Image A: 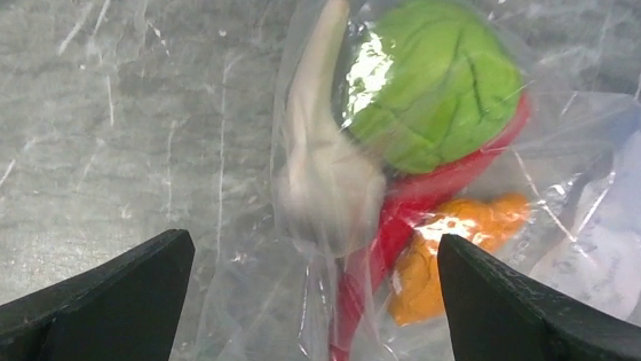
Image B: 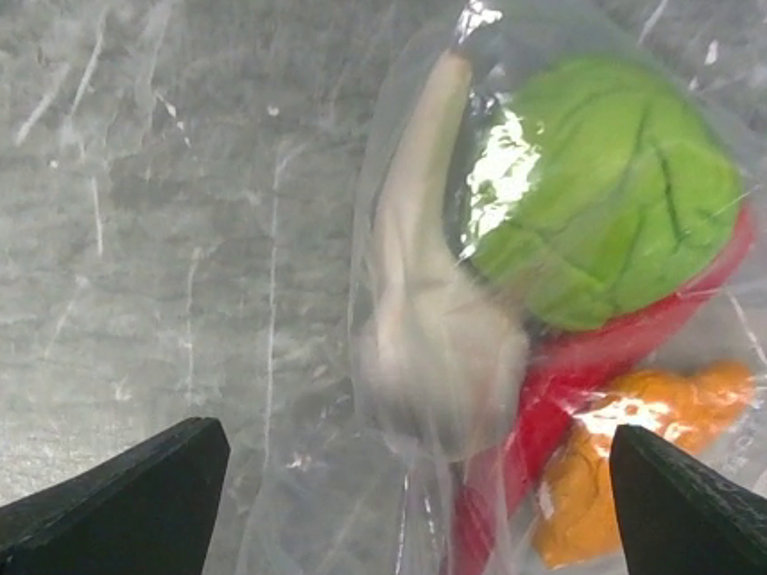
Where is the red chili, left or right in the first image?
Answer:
Right.
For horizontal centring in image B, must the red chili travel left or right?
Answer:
Left.
